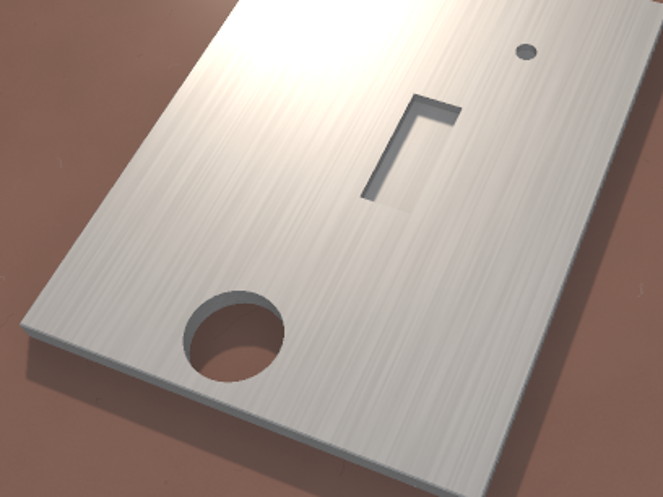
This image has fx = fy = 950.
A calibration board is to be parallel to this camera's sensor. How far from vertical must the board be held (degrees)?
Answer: 58
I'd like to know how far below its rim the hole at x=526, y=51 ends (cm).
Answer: 0.3
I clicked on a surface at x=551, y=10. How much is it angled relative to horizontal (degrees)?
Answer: 0
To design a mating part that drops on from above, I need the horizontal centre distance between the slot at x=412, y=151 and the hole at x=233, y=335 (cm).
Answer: 8.5
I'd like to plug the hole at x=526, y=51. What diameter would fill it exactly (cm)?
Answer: 0.8
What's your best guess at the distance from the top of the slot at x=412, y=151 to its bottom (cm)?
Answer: 0.4
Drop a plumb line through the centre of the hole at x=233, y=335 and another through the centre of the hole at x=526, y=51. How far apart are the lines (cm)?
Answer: 14.4
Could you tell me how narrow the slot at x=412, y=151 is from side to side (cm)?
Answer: 1.8
